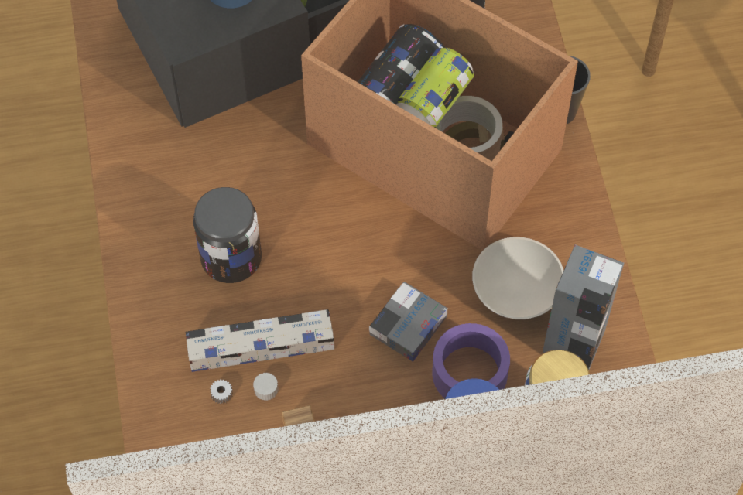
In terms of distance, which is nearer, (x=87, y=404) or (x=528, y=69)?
(x=528, y=69)

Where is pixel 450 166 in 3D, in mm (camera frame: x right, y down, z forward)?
(103, -105, 2165)

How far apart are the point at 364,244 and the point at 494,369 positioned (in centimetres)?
25.5

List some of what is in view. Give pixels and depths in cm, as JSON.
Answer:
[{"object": "gear", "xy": [219, 387], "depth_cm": 218.7}, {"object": "jar", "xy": [227, 235], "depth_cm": 216.0}]

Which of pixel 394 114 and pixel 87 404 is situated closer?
pixel 394 114

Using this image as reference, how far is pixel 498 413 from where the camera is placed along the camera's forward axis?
1.61m

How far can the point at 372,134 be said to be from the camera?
223.1 centimetres

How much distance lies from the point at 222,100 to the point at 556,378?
660 millimetres

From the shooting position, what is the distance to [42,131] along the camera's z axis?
10.948 ft

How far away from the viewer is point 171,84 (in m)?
2.31

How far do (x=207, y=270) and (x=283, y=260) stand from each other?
0.350 ft

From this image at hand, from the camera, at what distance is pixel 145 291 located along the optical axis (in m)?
2.27

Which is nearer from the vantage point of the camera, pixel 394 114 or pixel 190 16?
pixel 394 114

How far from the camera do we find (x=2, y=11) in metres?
3.48

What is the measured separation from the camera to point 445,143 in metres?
2.13

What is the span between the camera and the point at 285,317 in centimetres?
220.5

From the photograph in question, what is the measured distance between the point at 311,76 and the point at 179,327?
380 millimetres

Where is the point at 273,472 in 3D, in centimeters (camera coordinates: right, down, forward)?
(-9.6, 22.0, 163.9)
